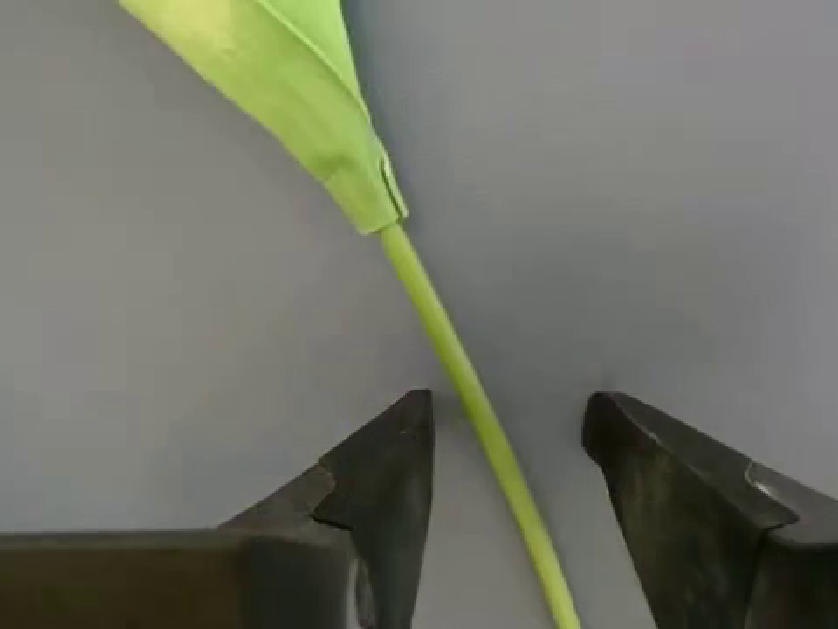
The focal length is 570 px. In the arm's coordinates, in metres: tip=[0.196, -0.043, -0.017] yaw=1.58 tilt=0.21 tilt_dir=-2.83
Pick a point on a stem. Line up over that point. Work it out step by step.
Stem: at (486, 418)
Spot straight below the gripper: (518, 415)
Gap right in the picture ≈ -0.006 m
Gap up in the picture ≈ 0.000 m
Picture right, in the arm's axes = (cos(yaw), sin(yaw)) = (cos(1.58), sin(1.58)) = (-0.009, 1.000)
Picture up, in the arm's axes = (-sin(yaw), cos(yaw)) = (-1.000, -0.009)
Move = gap right × picture right + gap up × picture up = -0.006 × (-0.009, 1.000) + 0.000 × (-1.000, -0.009) = (0.000, -0.006) m
Goal = tip + move = (0.196, -0.043) + (0.000, -0.006) = (0.196, -0.049) m
Distance to move = √(0.000² + (-0.006)²) = 0.006 m
Lined up to begin with (within 0.02 m)? 0.006 < 0.02, so yes
